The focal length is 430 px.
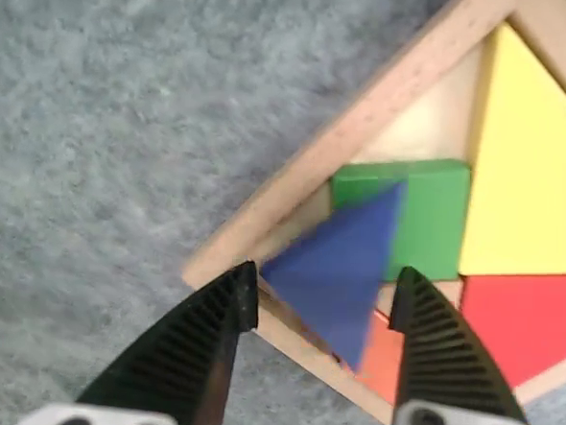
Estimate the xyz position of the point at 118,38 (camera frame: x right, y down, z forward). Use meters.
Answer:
(-0.042, -0.044, 0.111)

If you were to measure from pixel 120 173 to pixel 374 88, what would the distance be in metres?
0.077

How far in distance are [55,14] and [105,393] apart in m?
0.090

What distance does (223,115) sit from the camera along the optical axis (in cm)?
12.3

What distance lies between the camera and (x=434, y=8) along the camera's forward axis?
11.0cm

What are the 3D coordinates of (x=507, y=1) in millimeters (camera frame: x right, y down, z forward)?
(52, -49, 101)

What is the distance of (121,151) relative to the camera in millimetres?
127

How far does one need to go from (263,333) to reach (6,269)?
0.296 ft

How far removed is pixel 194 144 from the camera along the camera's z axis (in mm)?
127

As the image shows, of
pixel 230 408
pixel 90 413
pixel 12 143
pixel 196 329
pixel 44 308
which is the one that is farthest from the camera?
pixel 230 408

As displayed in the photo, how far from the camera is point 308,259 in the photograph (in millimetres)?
121

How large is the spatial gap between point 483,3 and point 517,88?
0.90 inches

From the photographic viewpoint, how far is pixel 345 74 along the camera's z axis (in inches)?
4.64

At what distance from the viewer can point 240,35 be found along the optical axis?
0.367 feet

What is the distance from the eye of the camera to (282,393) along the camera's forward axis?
190mm

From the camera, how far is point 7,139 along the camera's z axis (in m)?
0.124

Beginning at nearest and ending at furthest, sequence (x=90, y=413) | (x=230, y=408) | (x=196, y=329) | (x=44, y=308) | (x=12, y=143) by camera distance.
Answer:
(x=90, y=413) < (x=196, y=329) < (x=12, y=143) < (x=44, y=308) < (x=230, y=408)

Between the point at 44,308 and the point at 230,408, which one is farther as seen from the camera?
the point at 230,408

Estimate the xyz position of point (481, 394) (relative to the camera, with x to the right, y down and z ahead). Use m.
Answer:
(0.037, 0.034, 0.082)

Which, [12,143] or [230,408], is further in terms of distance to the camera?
[230,408]

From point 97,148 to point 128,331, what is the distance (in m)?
0.075

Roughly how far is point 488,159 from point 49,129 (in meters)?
0.122

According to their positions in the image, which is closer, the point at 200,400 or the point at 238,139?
the point at 200,400
